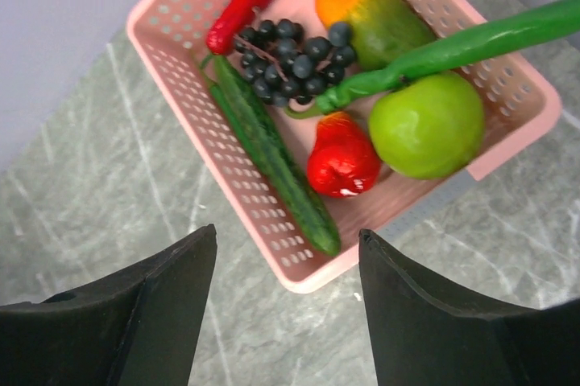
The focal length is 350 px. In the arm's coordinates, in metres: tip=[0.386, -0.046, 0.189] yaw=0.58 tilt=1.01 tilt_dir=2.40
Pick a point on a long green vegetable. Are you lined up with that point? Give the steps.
Long green vegetable: pixel (554, 20)
Spot straight below the gripper: (367, 228)
Error right in the picture ≈ 0.121 m
Error up in the picture ≈ 0.111 m
Picture right, in the arm's axes = (cos(yaw), sin(yaw)) = (cos(0.58), sin(0.58)) = (0.836, 0.548)
Picture up, in the arm's axes = (-sin(yaw), cos(yaw)) = (-0.548, 0.836)
Move = error right × picture right + error up × picture up = 0.121 × (0.836, 0.548) + 0.111 × (-0.548, 0.836) = (0.040, 0.159) m
New position = tip + move = (0.386, -0.046) + (0.040, 0.159) = (0.426, 0.113) m
Distance to move = √(0.040² + 0.159²) = 0.164 m
Lined up (within 0.02 m)? 0.164 ≥ 0.02, so no
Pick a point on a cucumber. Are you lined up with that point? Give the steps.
Cucumber: pixel (248, 117)
Spot straight below the gripper: (367, 228)
Error right in the picture ≈ -0.100 m
Error up in the picture ≈ 0.103 m
Picture right, in the arm's axes = (cos(yaw), sin(yaw)) = (cos(0.58), sin(0.58)) = (0.836, 0.548)
Picture up, in the arm's axes = (-sin(yaw), cos(yaw)) = (-0.548, 0.836)
Move = error right × picture right + error up × picture up = -0.100 × (0.836, 0.548) + 0.103 × (-0.548, 0.836) = (-0.140, 0.031) m
New position = tip + move = (0.386, -0.046) + (-0.140, 0.031) = (0.246, -0.015) m
Distance to move = √((-0.140)² + 0.031²) = 0.143 m
Lined up (within 0.02 m)? 0.143 ≥ 0.02, so no
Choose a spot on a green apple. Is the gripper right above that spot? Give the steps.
Green apple: pixel (426, 120)
Spot straight below the gripper: (367, 228)
Error right in the picture ≈ 0.056 m
Error up in the picture ≈ 0.072 m
Picture right, in the arm's axes = (cos(yaw), sin(yaw)) = (cos(0.58), sin(0.58)) = (0.836, 0.548)
Picture up, in the arm's axes = (-sin(yaw), cos(yaw)) = (-0.548, 0.836)
Move = error right × picture right + error up × picture up = 0.056 × (0.836, 0.548) + 0.072 × (-0.548, 0.836) = (0.007, 0.091) m
New position = tip + move = (0.386, -0.046) + (0.007, 0.091) = (0.393, 0.045) m
Distance to move = √(0.007² + 0.091²) = 0.091 m
Lined up (within 0.02 m)? 0.091 ≥ 0.02, so no
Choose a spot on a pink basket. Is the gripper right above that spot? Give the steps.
Pink basket: pixel (170, 23)
Spot straight below the gripper: (367, 228)
Error right in the picture ≈ -0.174 m
Error up in the picture ≈ 0.199 m
Picture right, in the arm's axes = (cos(yaw), sin(yaw)) = (cos(0.58), sin(0.58)) = (0.836, 0.548)
Picture up, in the arm's axes = (-sin(yaw), cos(yaw)) = (-0.548, 0.836)
Move = error right × picture right + error up × picture up = -0.174 × (0.836, 0.548) + 0.199 × (-0.548, 0.836) = (-0.255, 0.071) m
New position = tip + move = (0.386, -0.046) + (-0.255, 0.071) = (0.131, 0.025) m
Distance to move = √((-0.255)² + 0.071²) = 0.265 m
Lined up (within 0.02 m)? 0.265 ≥ 0.02, so no
